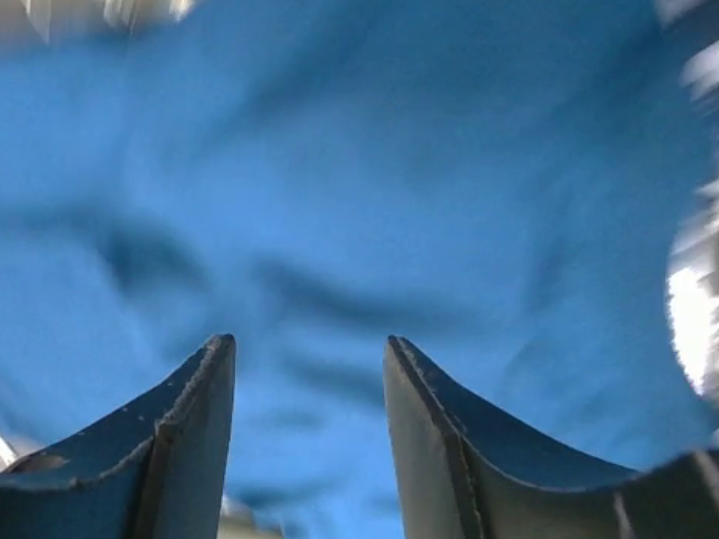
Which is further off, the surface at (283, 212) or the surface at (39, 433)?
the surface at (39, 433)

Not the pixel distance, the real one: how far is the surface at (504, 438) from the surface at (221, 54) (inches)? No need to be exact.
5 inches

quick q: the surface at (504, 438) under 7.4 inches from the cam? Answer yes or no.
yes

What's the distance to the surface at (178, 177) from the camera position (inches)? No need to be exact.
8 inches

